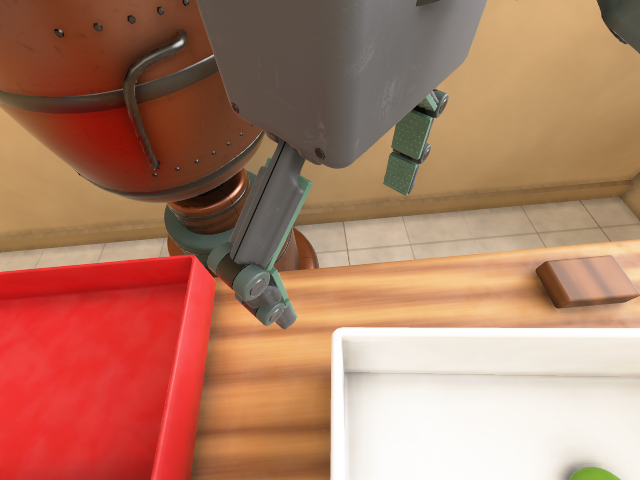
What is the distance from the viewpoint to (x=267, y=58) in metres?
0.079

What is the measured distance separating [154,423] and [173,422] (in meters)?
0.089

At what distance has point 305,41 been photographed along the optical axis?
0.220 feet

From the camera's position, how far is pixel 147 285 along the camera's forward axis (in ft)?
1.597

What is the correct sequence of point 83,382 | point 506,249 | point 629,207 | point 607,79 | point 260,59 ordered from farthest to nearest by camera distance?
point 629,207 > point 506,249 > point 607,79 > point 83,382 > point 260,59

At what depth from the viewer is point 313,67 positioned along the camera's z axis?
7.1 cm

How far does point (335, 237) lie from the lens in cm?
140.0

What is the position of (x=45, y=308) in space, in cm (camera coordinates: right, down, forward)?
(-45.8, 11.4, 48.0)

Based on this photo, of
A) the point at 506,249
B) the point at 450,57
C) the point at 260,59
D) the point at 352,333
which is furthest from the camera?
the point at 506,249

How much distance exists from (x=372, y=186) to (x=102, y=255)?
134.0cm

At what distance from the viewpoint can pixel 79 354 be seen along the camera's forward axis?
436 millimetres

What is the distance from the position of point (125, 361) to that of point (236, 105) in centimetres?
47.1

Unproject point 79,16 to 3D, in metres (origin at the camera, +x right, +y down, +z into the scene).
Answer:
(-0.219, -0.203, 0.262)

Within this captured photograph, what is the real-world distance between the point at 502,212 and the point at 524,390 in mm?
1285

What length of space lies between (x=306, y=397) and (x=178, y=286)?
0.912 feet

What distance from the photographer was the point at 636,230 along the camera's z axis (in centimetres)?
134.3

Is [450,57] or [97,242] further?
[97,242]

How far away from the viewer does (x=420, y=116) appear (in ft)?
0.634

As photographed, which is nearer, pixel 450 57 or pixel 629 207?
pixel 450 57

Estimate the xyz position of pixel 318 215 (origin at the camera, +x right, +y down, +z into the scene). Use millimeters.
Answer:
(-7, -118, 1392)

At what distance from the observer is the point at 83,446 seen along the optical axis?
0.372 metres

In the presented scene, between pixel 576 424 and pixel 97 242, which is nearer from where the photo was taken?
pixel 576 424

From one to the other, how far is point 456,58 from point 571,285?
47.2 cm
